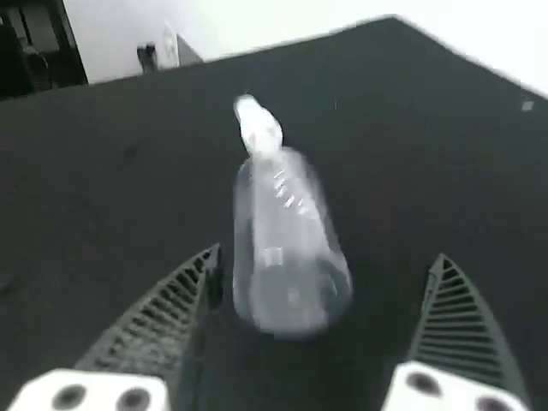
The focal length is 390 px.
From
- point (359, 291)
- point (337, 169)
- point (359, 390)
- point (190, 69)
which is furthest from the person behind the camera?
point (190, 69)

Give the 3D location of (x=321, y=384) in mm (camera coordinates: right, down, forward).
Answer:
(19, 67, 143)

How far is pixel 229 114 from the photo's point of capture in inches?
11.09

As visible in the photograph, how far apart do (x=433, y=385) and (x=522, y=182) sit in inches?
7.79

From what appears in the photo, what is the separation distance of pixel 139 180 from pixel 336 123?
13.7 cm

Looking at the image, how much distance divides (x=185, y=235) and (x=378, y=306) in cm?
10.2

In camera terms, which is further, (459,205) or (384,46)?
(384,46)

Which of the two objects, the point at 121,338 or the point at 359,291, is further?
the point at 359,291

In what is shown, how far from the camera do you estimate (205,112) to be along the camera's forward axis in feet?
0.93

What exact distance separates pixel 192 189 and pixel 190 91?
0.11 metres

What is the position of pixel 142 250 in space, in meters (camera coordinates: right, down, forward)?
(-0.065, 0.025, 0.200)

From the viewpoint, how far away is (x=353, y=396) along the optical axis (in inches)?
5.43

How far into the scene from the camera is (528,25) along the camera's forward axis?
1.087 feet

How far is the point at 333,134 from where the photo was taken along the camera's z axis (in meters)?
0.27

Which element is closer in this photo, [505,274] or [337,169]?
[505,274]

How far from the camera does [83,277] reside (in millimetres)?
189

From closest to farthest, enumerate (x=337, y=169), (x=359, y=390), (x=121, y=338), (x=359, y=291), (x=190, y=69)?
(x=121, y=338), (x=359, y=390), (x=359, y=291), (x=337, y=169), (x=190, y=69)

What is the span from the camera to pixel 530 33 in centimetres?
33.2

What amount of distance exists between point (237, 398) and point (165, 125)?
189 mm

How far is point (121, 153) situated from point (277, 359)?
17.0 centimetres

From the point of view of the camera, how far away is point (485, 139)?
10.14 inches

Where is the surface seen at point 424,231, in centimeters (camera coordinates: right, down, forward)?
(8.2, 1.6, 20.6)

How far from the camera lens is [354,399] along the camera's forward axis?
0.14 metres
